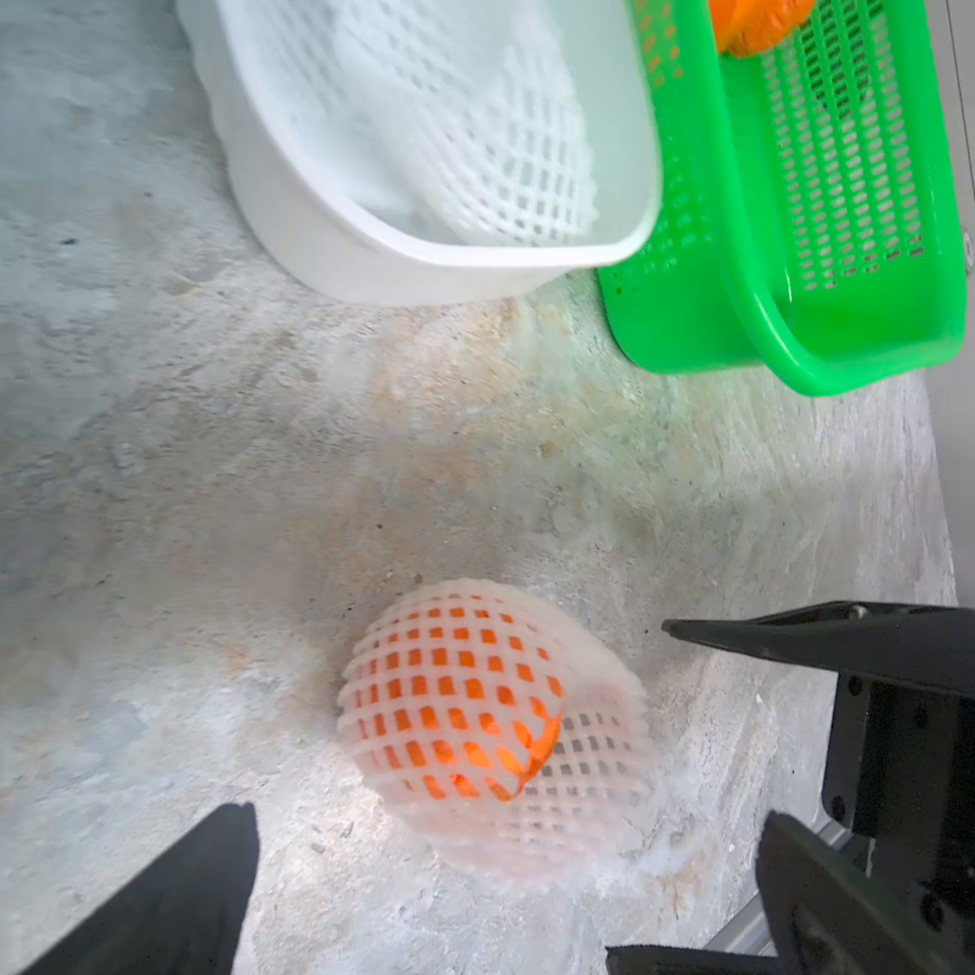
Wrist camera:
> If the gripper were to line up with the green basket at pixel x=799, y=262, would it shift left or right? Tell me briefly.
I'd say right.
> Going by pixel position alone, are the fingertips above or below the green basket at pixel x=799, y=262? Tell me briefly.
The fingertips appear below the green basket at pixel x=799, y=262 in the picture.
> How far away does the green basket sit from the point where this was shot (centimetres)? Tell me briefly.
It's 39.3 cm away.
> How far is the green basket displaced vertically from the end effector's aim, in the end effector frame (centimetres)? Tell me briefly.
Go 6.1 cm up.
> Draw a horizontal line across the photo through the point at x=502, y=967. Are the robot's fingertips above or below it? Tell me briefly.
The robot's fingertips appear above the point at x=502, y=967 in the photo.
